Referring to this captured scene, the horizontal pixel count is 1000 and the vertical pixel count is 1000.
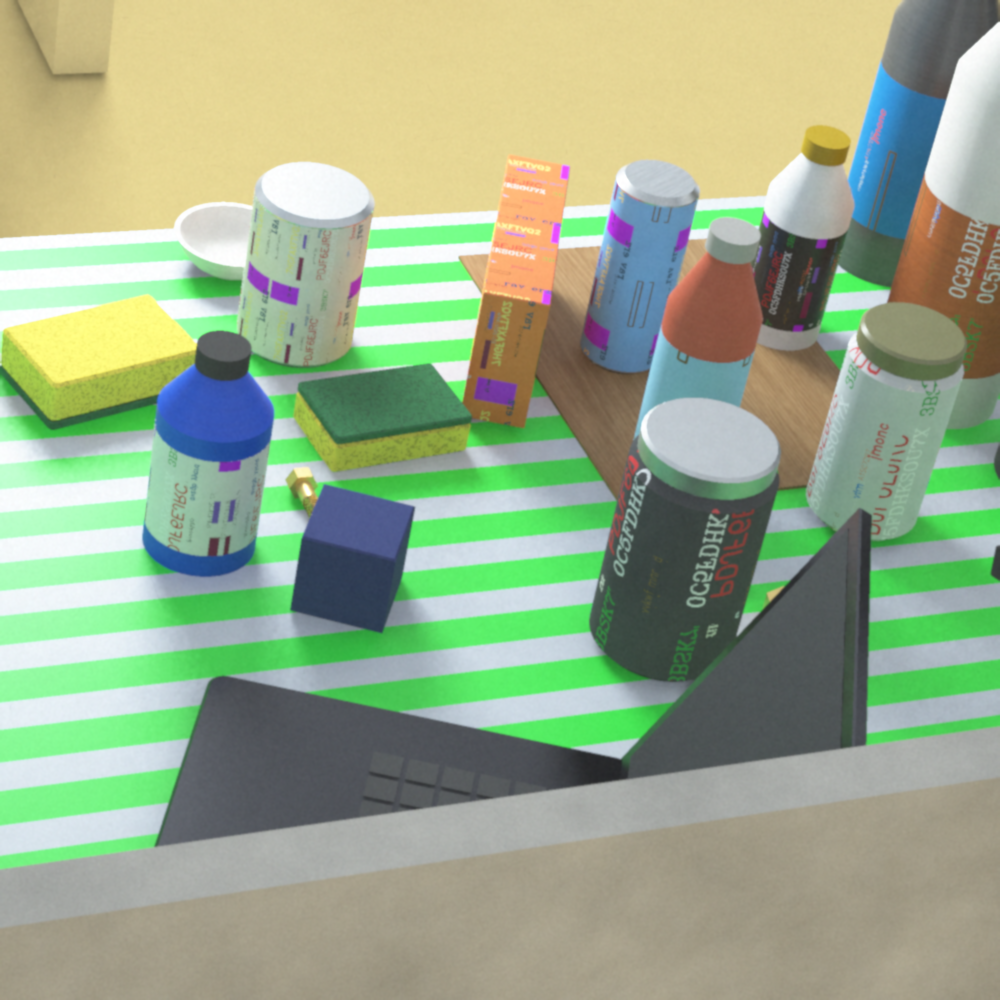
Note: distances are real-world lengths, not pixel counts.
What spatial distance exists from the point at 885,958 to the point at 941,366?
0.827 metres

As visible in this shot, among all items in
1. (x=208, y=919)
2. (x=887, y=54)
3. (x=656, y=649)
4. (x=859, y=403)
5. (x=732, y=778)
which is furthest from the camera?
(x=887, y=54)

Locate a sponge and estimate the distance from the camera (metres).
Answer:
[381,417], 1.676 metres

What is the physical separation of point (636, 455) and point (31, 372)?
15.10 inches

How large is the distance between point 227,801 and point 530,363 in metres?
0.409

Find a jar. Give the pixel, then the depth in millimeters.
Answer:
[887,418], 1641 millimeters

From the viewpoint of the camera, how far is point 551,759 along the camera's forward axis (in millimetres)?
1478

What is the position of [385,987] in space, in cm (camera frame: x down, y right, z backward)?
(13.3, -3.1, -76.1)

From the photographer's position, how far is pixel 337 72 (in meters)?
3.419

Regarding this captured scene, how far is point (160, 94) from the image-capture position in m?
3.303

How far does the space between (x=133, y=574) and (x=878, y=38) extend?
2392 mm

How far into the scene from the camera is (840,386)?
1.663 m

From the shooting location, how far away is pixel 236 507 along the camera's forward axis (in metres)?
1.548

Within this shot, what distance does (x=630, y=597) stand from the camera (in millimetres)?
1535

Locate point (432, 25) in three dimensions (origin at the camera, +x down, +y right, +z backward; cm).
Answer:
(-60.6, -8.6, -356.1)

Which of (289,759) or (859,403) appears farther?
(859,403)

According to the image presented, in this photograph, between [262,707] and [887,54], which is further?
[887,54]

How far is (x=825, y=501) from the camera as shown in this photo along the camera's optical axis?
1.693 meters

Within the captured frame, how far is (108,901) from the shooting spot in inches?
27.78
